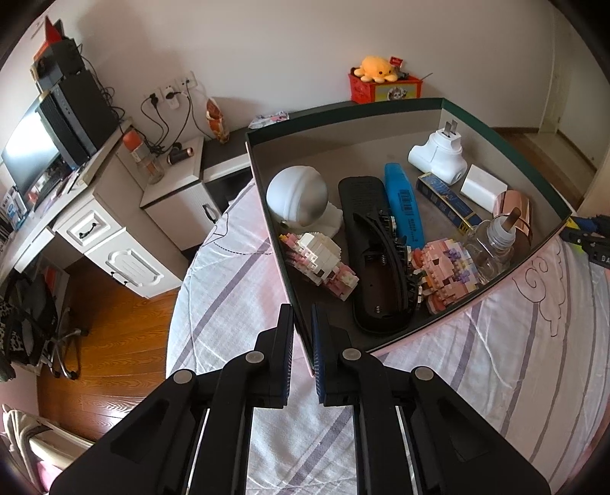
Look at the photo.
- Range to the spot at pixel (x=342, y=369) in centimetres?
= 7.2
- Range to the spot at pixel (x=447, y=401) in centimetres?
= 4.9
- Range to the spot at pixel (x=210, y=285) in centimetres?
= 19.6
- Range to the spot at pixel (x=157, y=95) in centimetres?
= 76.0
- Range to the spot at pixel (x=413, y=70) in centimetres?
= 94.6
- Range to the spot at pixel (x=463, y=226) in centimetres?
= 17.0
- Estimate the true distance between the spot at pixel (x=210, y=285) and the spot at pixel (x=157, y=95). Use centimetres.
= 109.8
